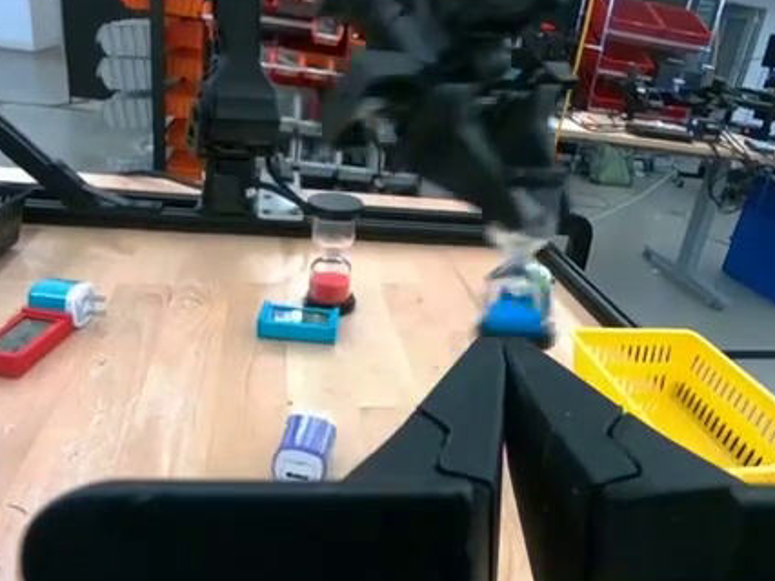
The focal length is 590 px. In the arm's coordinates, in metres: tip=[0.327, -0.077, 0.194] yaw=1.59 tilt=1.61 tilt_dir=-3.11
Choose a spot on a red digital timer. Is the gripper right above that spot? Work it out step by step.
Red digital timer: at (8, 354)
Spot straight below the gripper: below the image
Offset right in the image ~ -0.270 m
Offset up in the image ~ 0.238 m
Image right, in the arm's axes = (cos(yaw), sin(yaw)) = (cos(1.59), sin(1.59)) = (-0.019, 1.000)
Image up, in the arm's axes = (-sin(yaw), cos(yaw)) = (-1.000, -0.019)
Move = offset right * image right + offset up * image up = -0.270 * (-0.019, 1.000) + 0.238 * (-1.000, -0.019) = (-0.233, -0.275) m
Target = tip + move = (0.327, -0.077) + (-0.233, -0.275) = (0.094, -0.352) m
Length of the move = sqrt((-0.233)**2 + (-0.275)**2) = 0.360 m
Lined up (within 0.02 m)? 0.360 >= 0.02, so no
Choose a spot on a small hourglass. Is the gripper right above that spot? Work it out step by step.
Small hourglass: at (335, 204)
Spot straight below the gripper: below the image
Offset right in the image ~ -0.094 m
Offset up in the image ~ 0.402 m
Image right, in the arm's axes = (cos(yaw), sin(yaw)) = (cos(1.59), sin(1.59)) = (-0.019, 1.000)
Image up, in the arm's axes = (-sin(yaw), cos(yaw)) = (-1.000, -0.019)
Move = offset right * image right + offset up * image up = -0.094 * (-0.019, 1.000) + 0.402 * (-1.000, -0.019) = (-0.400, -0.102) m
Target = tip + move = (0.327, -0.077) + (-0.400, -0.102) = (-0.073, -0.179) m
Length of the move = sqrt((-0.400)**2 + (-0.102)**2) = 0.413 m
Lined up (within 0.02 m)? 0.413 >= 0.02, so no
